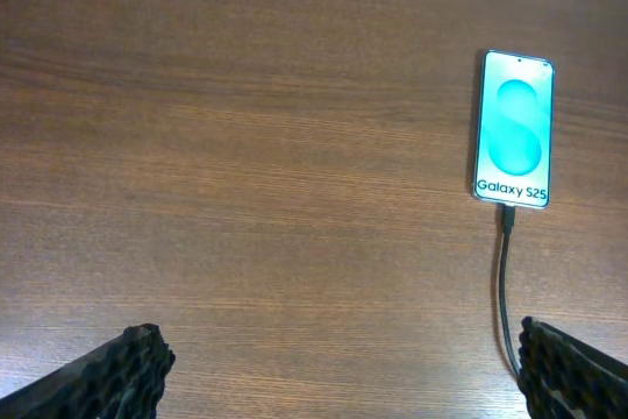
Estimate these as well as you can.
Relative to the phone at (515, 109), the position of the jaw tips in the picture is lower.
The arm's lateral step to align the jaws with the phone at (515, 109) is 15.6 centimetres right.
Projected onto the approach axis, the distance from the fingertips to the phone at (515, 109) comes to 28.3 centimetres.
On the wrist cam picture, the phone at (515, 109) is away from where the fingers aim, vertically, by 0.2 centimetres up.
